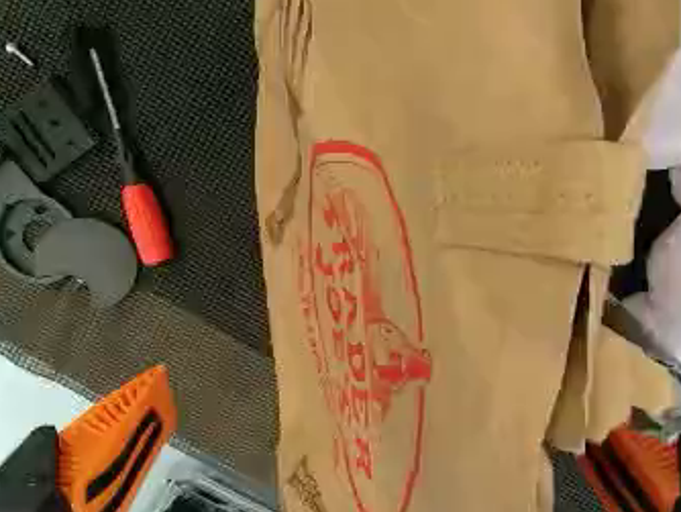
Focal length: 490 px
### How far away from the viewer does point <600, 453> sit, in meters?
About 0.13 meters

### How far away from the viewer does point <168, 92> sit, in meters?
About 0.40 meters

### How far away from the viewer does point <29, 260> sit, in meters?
About 0.42 meters

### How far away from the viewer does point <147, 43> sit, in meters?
About 0.40 meters

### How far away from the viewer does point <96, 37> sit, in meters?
About 0.40 meters

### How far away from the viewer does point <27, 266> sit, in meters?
About 0.42 meters

